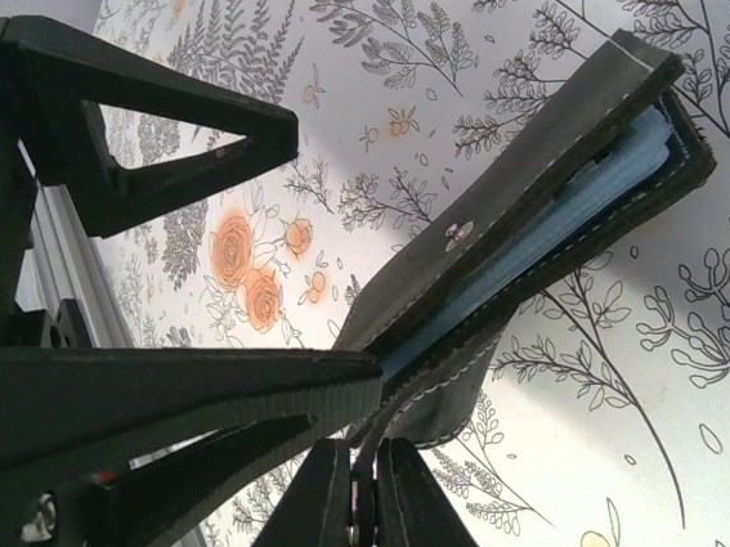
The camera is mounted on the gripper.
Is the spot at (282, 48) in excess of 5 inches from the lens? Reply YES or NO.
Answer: YES.
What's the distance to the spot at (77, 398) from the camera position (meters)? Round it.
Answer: Approximately 0.08 meters.
